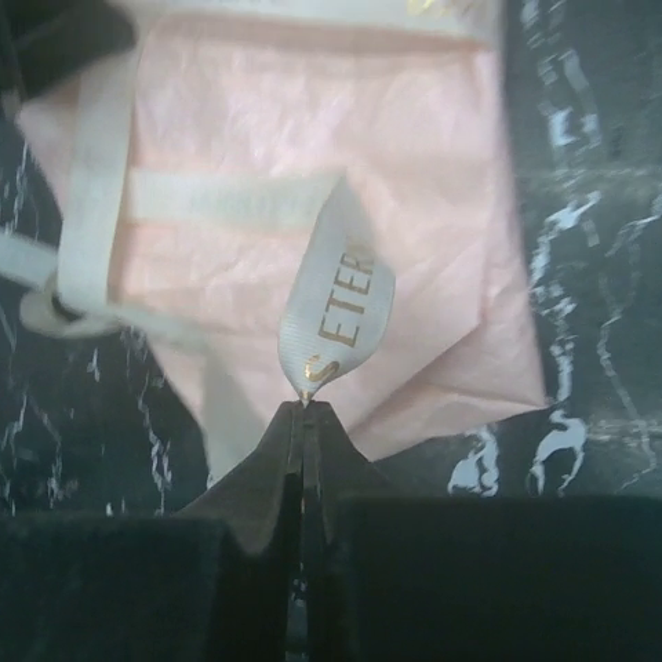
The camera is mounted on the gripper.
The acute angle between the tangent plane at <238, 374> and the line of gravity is 80°.
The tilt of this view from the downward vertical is 18°.
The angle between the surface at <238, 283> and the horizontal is 15°.
